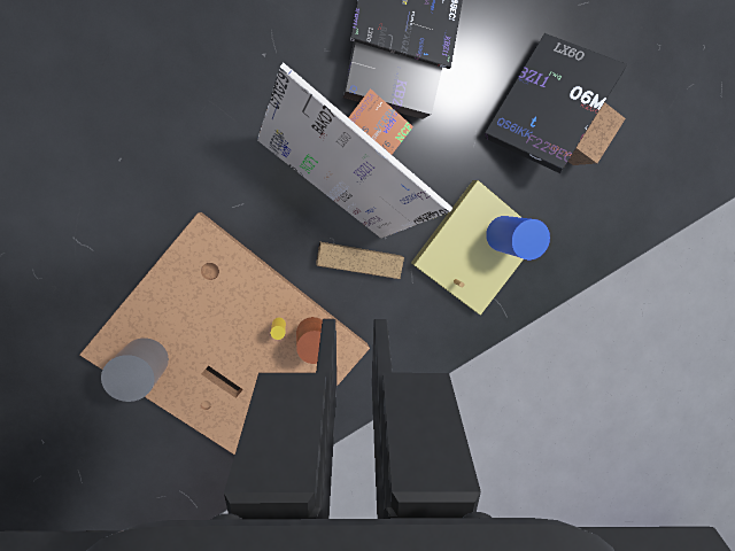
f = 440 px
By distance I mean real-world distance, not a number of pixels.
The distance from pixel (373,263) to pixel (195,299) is 15.8 centimeters.
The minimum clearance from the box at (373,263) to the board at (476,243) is 1.1 centimeters.
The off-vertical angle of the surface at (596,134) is 90°.
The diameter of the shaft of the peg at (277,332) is 1.2 centimeters.
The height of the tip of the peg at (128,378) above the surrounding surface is 4.0 centimeters.
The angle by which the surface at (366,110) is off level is 0°.
